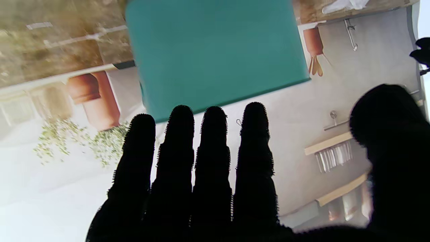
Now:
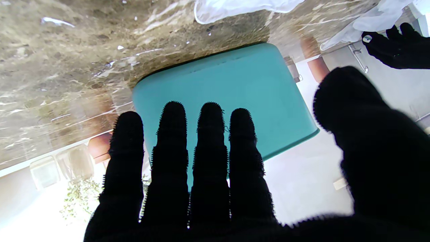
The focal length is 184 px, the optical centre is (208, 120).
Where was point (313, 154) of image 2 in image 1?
[292, 121]
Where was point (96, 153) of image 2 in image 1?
[75, 93]
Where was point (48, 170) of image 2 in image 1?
[21, 106]
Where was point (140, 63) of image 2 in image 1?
out of view
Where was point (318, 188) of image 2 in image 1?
[292, 152]
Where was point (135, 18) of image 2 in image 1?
out of view
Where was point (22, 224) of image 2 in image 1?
out of view
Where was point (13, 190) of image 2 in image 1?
out of view
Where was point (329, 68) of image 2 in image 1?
[322, 42]
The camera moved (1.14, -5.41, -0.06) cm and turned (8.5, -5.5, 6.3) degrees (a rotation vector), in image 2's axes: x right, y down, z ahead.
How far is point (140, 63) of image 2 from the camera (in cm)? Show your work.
Same point in image 1: out of view, so can't triangulate
Depth by eye ≈ 19.3 cm
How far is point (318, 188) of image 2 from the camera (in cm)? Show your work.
Same point in image 1: (292, 152)
Lens distortion: small
Without the rotation = (292, 152) rotated by (-8.5, 5.5, -6.3) degrees = (323, 172)
Disparity in y = 172 − 188 = -16 px
Pixels from centre = 172 − 120 = 52 px
Depth = (focal length × move down − pixels from centre × move ahead) / disparity = (184 × (-5.41) − 52 × (-0.06)) / (-16) = (-995.44 − (-3.12)) / (-16) = -992.32 / (-16) = 62.0 cm
